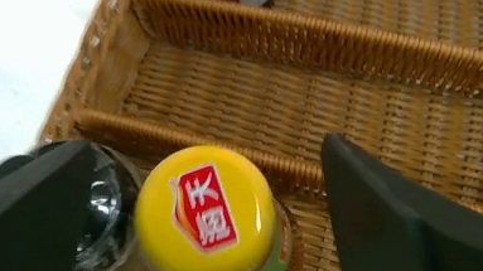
Prompt: How far is the yellow-capped bottle from where the fingertips are, in cm? Number only.
Response: 2.7

